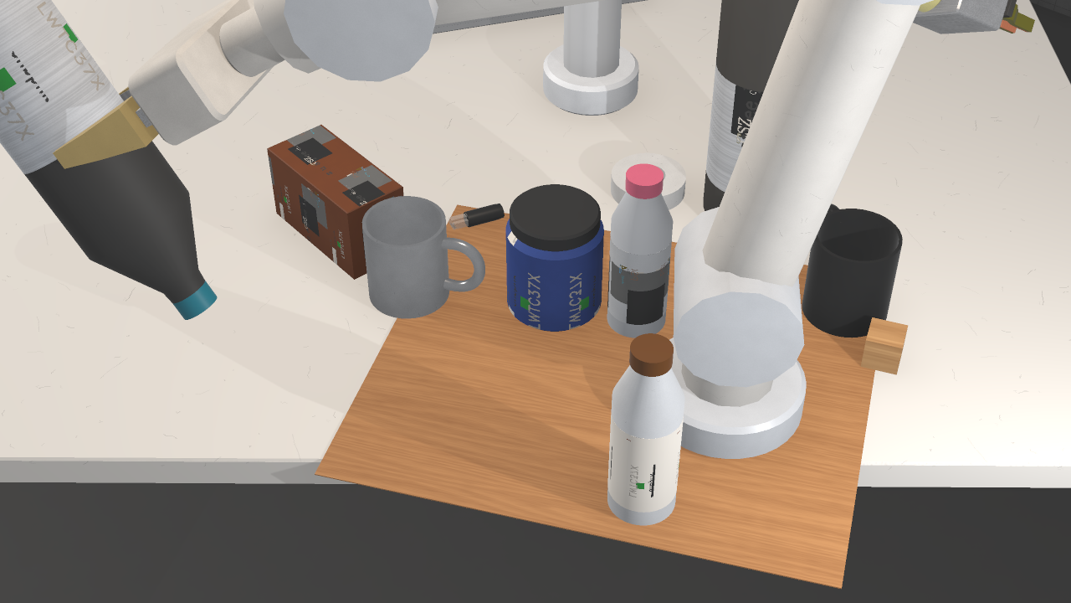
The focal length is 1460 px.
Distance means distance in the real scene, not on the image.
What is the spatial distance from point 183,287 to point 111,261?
2.29 inches

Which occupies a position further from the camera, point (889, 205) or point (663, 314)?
point (889, 205)

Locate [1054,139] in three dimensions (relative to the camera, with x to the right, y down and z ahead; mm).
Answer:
(521, -162, 1467)

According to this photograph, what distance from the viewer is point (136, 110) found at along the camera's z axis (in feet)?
3.165

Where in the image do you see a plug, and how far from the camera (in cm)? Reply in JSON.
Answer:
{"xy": [477, 216], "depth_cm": 135.2}

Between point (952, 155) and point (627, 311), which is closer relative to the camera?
point (627, 311)

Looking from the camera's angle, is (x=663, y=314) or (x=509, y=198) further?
(x=509, y=198)

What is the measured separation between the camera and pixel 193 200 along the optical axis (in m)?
1.392

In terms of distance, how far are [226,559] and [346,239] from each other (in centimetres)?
108.8

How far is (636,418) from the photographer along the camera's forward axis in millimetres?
1018

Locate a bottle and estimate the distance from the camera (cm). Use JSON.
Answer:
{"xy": [639, 255], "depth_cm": 118.4}

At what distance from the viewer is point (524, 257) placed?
1200 millimetres

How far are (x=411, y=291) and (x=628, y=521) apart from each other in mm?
290

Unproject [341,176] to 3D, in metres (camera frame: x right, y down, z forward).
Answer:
(-0.171, -0.111, 1.293)

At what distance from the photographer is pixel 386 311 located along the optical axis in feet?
4.146

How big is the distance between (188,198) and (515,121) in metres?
0.484

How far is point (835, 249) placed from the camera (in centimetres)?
126.9

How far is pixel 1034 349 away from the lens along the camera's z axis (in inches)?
48.58

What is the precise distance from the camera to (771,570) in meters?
1.057
